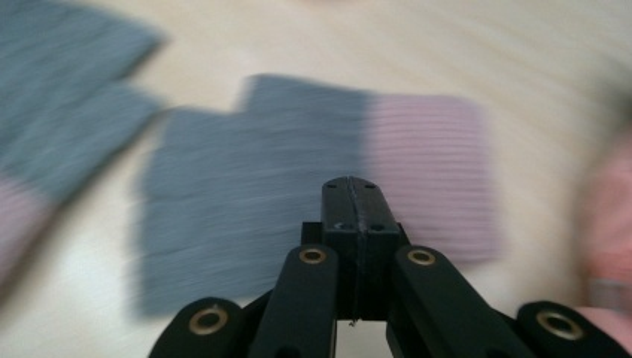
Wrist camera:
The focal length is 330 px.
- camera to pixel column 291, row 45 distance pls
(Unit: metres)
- around 0.186 m
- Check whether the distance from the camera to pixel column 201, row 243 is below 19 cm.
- yes
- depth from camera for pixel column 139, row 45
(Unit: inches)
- around 7.1 in
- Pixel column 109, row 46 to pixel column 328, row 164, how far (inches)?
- around 5.5 in
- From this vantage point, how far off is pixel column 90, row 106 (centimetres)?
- around 16.3 cm
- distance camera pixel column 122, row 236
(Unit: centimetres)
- around 13.8 cm
